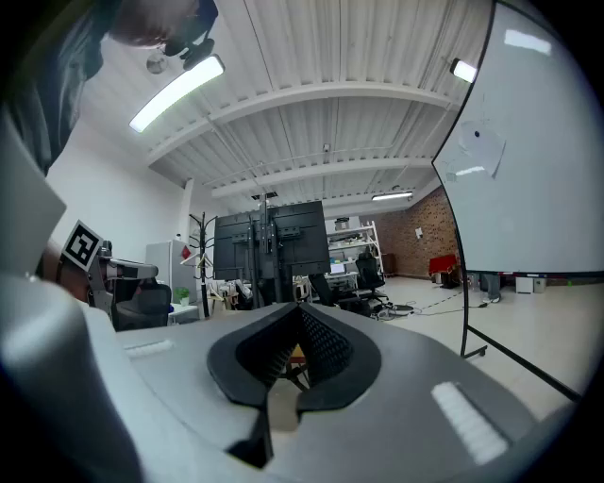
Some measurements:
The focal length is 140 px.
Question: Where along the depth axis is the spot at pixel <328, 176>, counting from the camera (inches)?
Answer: Maybe 105.0 in.

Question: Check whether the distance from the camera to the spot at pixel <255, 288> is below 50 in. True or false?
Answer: true

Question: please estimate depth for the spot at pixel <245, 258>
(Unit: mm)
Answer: Close to 1191 mm.

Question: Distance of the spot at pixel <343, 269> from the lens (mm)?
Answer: Its depth is about 3241 mm.

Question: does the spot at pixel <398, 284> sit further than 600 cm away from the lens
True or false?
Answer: false

